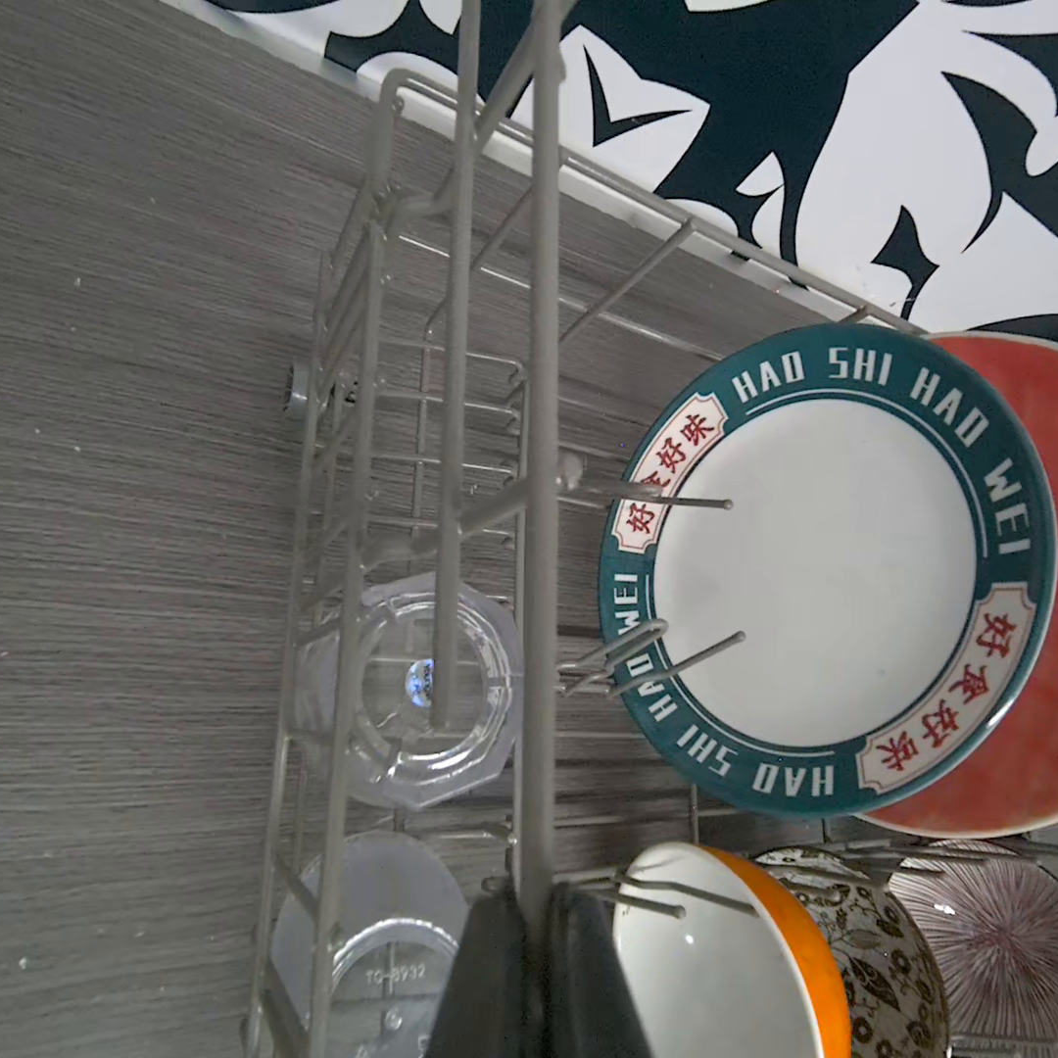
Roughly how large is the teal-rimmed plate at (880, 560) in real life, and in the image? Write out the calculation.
Physical size ≈ 19.1 cm
Edge pixels: (794, 814), (861, 327)
Apparent size = sqrt((861 - 794)^2 + (814 - 327)^2) = 492 px
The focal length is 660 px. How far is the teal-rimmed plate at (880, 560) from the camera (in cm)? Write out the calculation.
Distance from the camera = focal length * physical size / apparent size = 660 * 19.1 / 492 = 25.6 cm
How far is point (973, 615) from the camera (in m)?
0.248
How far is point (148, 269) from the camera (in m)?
0.307
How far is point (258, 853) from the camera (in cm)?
28.5
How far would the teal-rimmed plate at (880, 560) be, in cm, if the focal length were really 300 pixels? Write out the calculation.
Distance from the camera = focal length * physical size / apparent size = 300 * 19.1 / 492 = 11.6 cm
